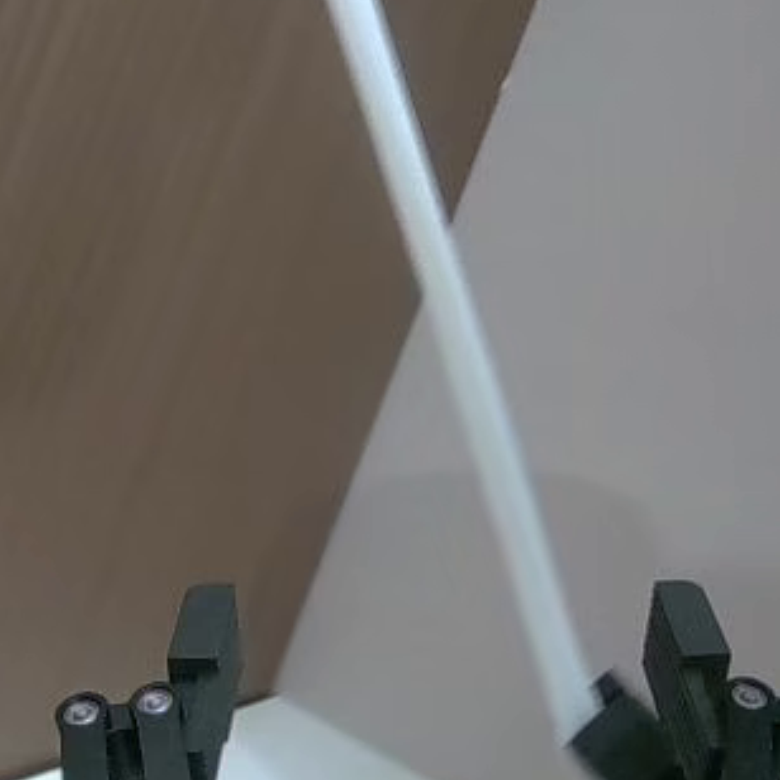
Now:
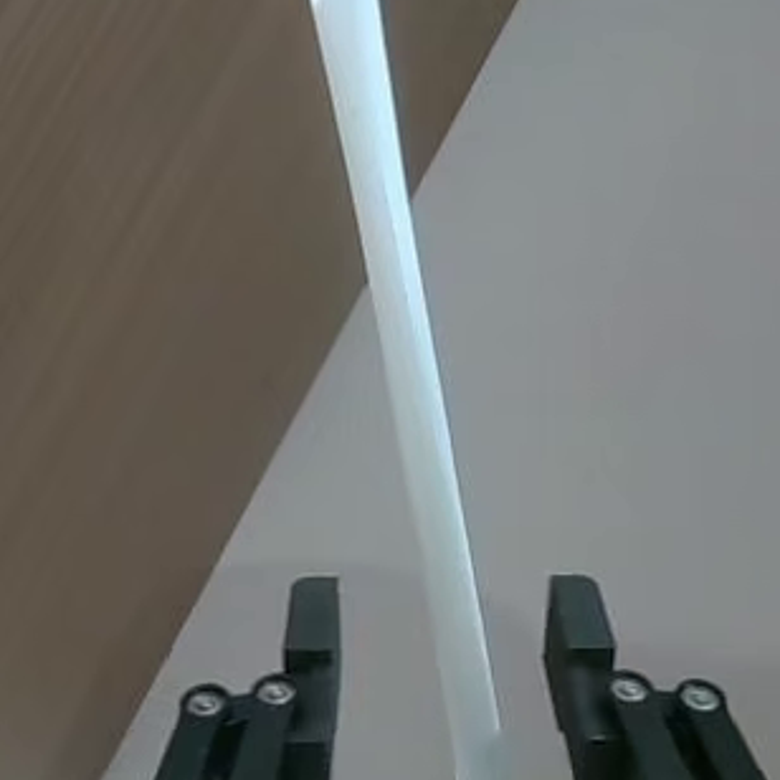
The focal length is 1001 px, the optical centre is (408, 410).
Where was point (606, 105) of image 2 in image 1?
out of view
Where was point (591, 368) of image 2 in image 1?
[737, 199]
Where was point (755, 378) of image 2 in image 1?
out of view
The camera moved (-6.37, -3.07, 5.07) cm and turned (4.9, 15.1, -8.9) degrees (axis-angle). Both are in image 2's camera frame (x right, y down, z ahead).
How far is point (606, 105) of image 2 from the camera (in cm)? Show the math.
Same point in image 1: out of view, so can't triangulate
Depth by eye ~ 62.6 cm
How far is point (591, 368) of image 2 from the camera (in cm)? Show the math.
Same point in image 1: (737, 199)
Lens distortion: small
With the camera's turn undone = (737, 199) rotated by (-4.9, -15.1, 8.9) degrees = (481, 326)
Parallax in x = 481 - 591 = -110 px
Pixels from centre = 481 - 408 = 73 px
Depth = (focal length * move right - pixels from centre * move ahead) / parallax = (1001 * (-6.37) - 73 * 5.07) / (-110) = (-6376.37 - 370.11) / (-110) = -6746.48 / (-110) = 61.3 cm
